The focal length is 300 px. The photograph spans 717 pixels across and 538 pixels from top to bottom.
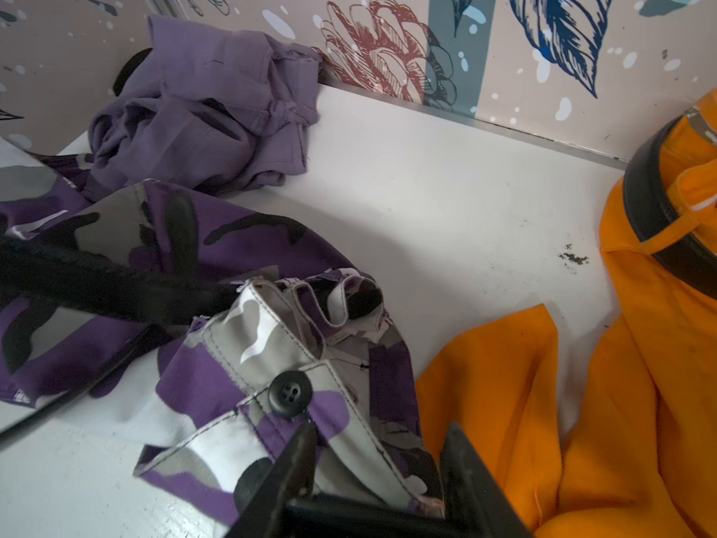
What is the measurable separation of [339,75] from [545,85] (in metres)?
0.337

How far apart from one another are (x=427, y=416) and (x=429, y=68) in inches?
17.32

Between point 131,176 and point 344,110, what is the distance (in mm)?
298

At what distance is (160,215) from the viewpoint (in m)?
0.285

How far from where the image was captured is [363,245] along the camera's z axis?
14.41 inches

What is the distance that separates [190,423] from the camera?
0.149 m

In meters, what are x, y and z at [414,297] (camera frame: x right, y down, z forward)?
(0.062, 0.028, 0.326)

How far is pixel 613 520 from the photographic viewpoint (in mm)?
174

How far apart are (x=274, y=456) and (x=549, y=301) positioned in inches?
11.43

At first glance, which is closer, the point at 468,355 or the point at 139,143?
the point at 468,355

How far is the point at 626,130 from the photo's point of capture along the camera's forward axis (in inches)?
14.03

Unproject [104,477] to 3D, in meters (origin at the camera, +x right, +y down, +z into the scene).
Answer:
(-0.237, 0.182, 0.303)

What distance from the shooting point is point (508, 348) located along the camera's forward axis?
276 mm

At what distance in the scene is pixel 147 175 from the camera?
14.20 inches

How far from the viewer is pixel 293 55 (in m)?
0.486

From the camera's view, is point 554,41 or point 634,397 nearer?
point 634,397

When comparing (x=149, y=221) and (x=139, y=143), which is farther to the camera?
(x=139, y=143)

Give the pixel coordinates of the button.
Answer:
(291, 392)
